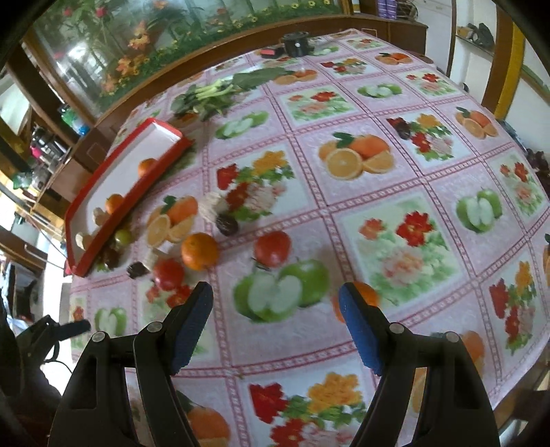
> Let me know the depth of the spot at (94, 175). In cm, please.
about 32 cm
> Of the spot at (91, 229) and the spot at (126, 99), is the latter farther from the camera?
yes
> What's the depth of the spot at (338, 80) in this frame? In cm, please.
about 30 cm
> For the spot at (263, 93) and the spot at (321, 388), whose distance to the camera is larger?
the spot at (263, 93)
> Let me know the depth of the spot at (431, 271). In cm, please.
about 15 cm
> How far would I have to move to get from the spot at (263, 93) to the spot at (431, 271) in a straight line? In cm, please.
about 36 cm
